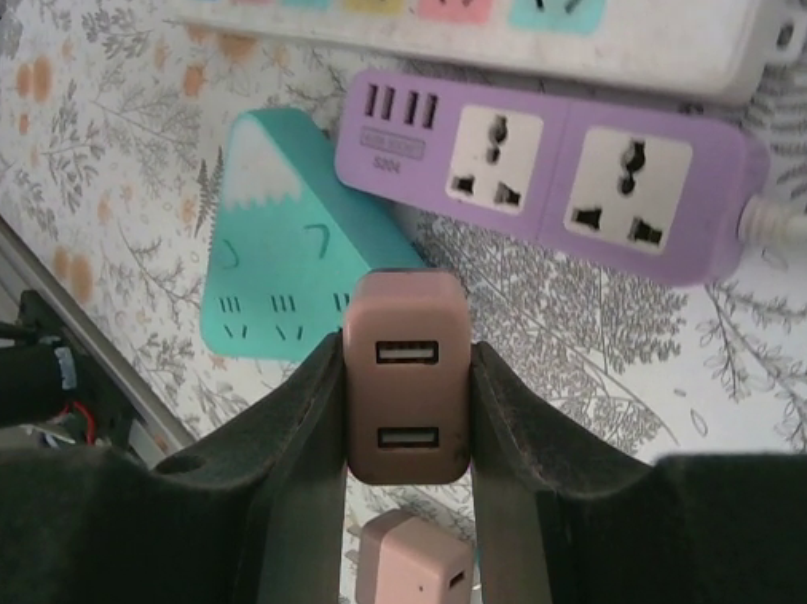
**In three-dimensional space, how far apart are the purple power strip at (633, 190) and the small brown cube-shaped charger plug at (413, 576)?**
17.8 cm

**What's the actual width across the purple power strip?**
4.8 cm

